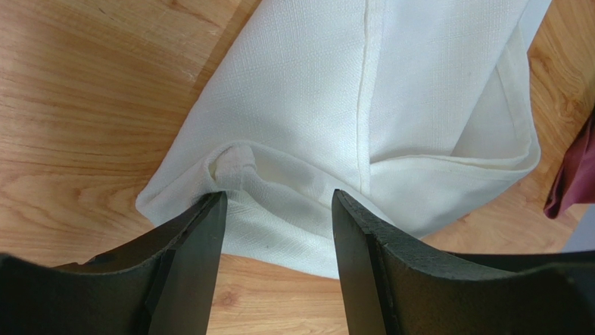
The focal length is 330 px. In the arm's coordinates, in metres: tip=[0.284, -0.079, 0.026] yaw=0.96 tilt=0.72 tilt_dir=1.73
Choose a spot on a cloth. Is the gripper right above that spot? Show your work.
Cloth: at (363, 100)
Going straight down, the gripper lands at: (270, 190)
Error right in the picture ≈ 0.064 m
Error up in the picture ≈ 0.034 m
Picture right, in the arm's axes = (cos(yaw), sin(yaw)) = (cos(0.96), sin(0.96)) = (0.574, 0.819)
Picture up, in the arm's axes = (-sin(yaw), cos(yaw)) = (-0.819, 0.574)
Move = error right × picture right + error up × picture up = 0.064 × (0.574, 0.819) + 0.034 × (-0.819, 0.574) = (0.009, 0.072) m
Target = tip + move = (0.284, -0.079) + (0.009, 0.072) = (0.293, -0.007) m
Distance to move = √(0.009² + 0.072²) = 0.073 m
Lined up (within 0.02 m)? 0.073 ≥ 0.02, so no
